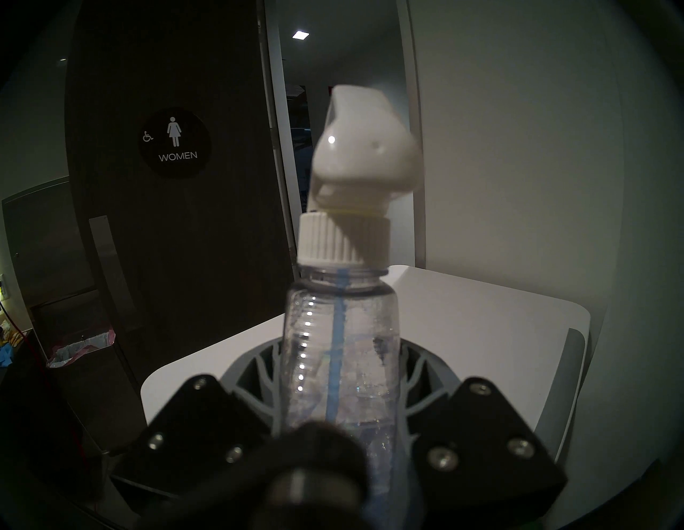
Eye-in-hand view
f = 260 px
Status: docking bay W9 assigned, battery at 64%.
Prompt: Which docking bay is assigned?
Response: Docking bay W9

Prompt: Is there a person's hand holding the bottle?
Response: No, no person's hand is holding the bottle.

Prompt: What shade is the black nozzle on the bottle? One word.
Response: White

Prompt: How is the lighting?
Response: The scene is dim, with dark corners around the edges.

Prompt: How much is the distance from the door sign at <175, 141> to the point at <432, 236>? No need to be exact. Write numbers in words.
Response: one thousand ninety-one millimetres

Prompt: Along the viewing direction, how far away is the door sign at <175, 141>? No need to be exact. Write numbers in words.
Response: nine hundred ninety-four millimetres

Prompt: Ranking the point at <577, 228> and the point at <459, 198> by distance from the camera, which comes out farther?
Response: the point at <459, 198>

